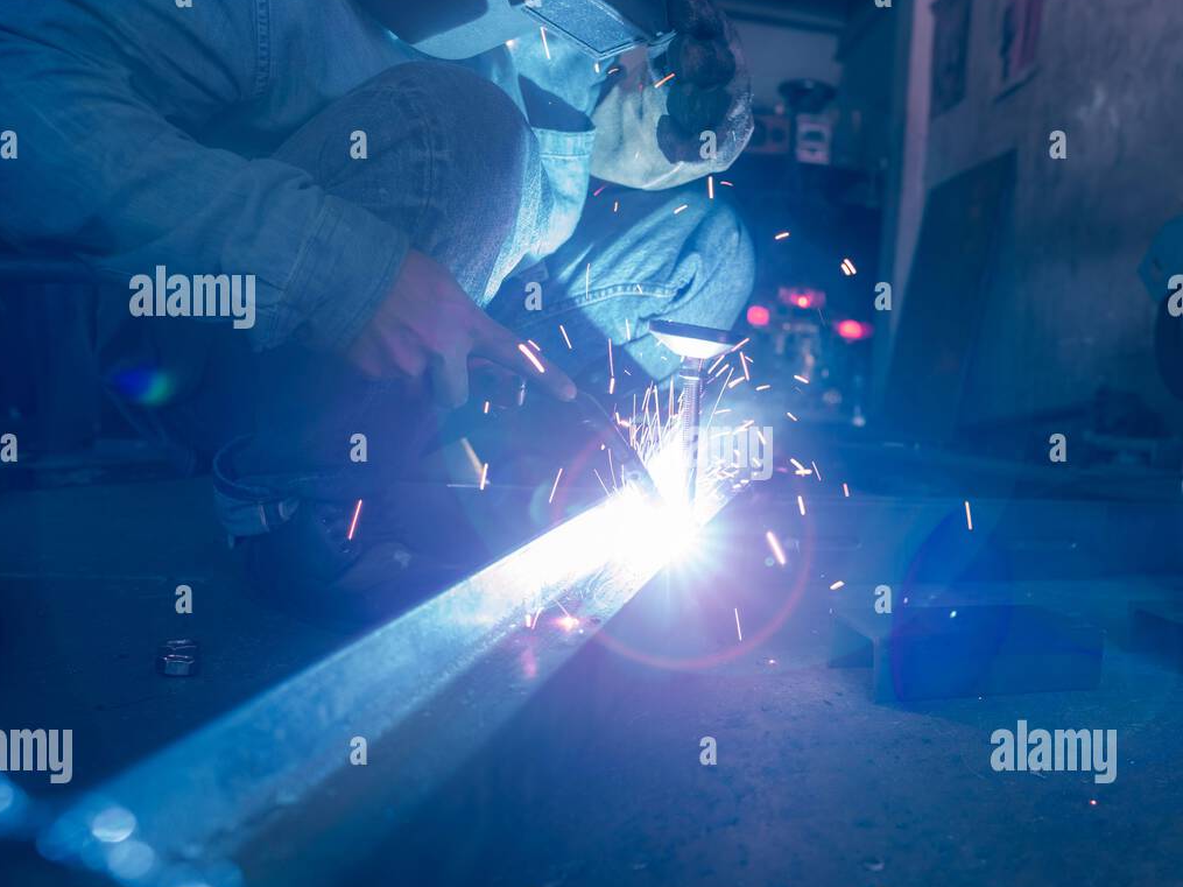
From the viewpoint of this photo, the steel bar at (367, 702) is 70.1 centimetres away.
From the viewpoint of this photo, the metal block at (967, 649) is 84.5 centimetres away.
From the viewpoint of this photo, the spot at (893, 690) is 83.7 centimetres away.
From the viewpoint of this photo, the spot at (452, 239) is 93.1 centimetres away.
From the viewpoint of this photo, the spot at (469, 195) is 92.6 centimetres away.
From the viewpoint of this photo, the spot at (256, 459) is 91.3 centimetres away.
